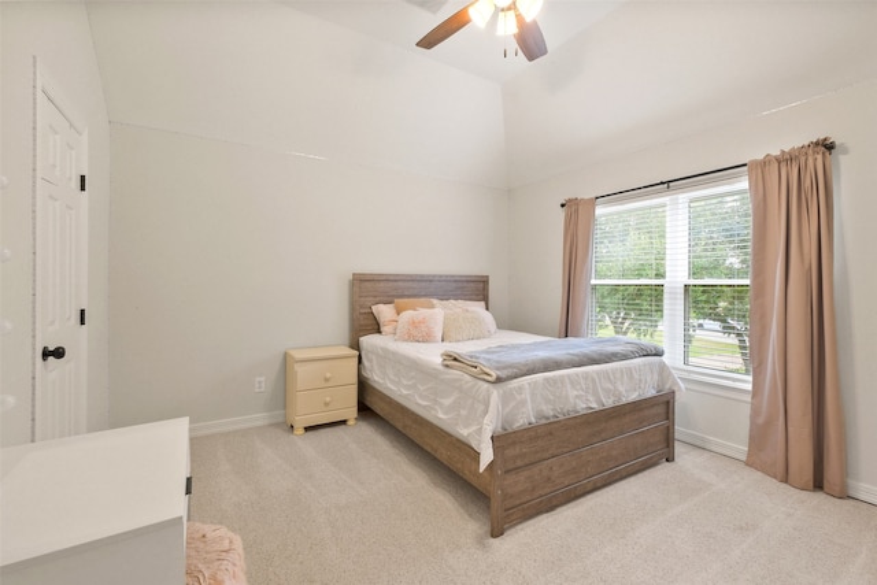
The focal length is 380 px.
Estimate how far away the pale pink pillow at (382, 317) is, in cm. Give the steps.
Edge pixels: (384, 303), (384, 335)
True span ~ 30.1 cm
Span in pixels = 335 - 303 = 32 px
Depth = focal length * true span / span in pixels = 380 * 30.1 / 32 = 357.4 cm
